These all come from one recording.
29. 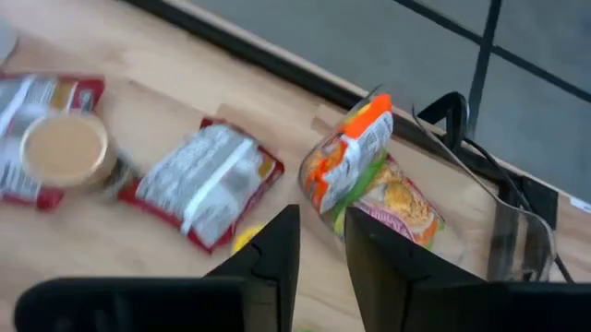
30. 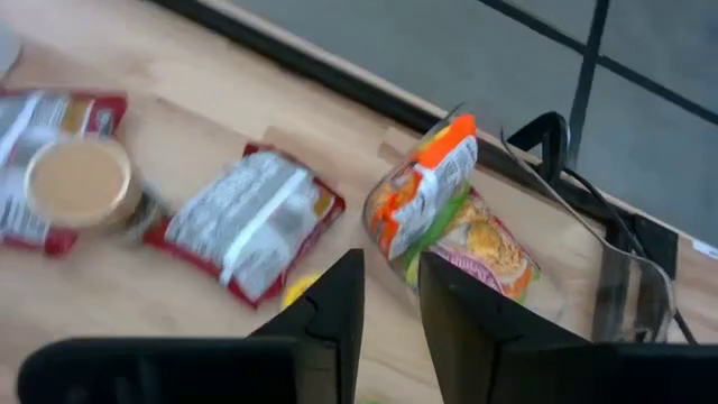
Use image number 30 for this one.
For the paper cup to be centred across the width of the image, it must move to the right.
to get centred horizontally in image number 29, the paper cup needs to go right.
